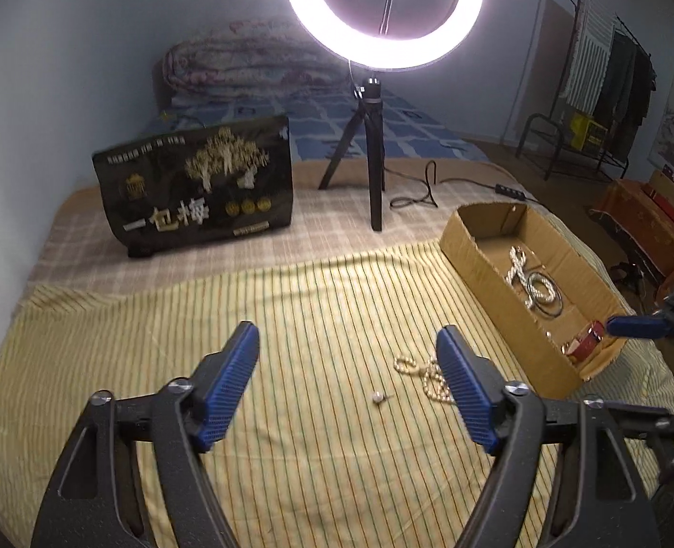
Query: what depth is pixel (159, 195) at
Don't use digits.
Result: Twenty-eight centimetres.
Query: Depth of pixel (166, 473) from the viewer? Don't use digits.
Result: Five centimetres.
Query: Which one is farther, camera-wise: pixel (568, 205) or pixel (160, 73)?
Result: Pixel (568, 205).
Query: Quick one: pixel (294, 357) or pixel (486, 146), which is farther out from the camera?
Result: Pixel (486, 146).
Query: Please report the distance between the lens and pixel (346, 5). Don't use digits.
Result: Twenty-two centimetres.
